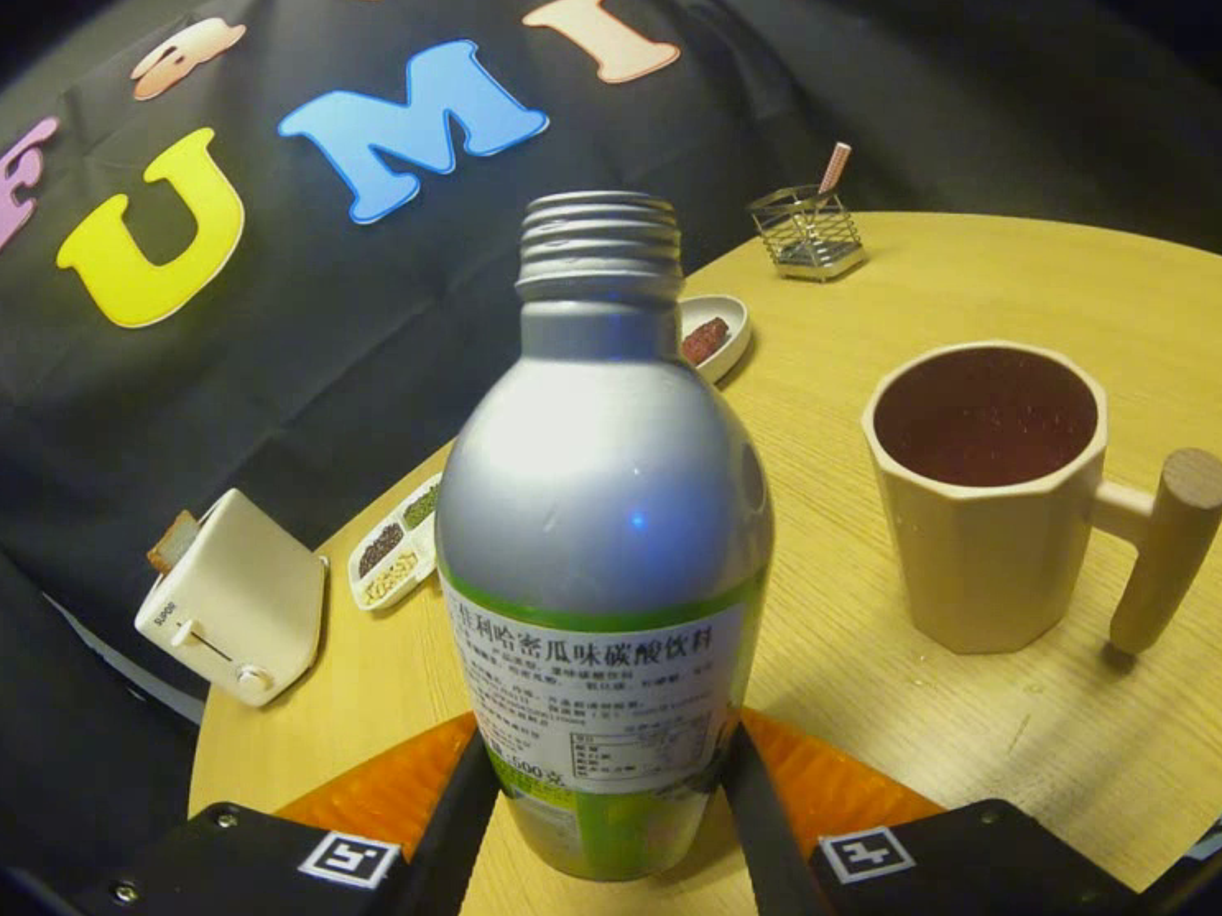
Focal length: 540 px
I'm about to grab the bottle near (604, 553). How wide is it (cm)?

roughly 5.7 cm

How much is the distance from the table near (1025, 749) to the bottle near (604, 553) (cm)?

roughly 19.9 cm

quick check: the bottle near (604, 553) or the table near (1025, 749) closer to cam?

the bottle

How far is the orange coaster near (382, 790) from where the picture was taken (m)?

roughly 0.095 m

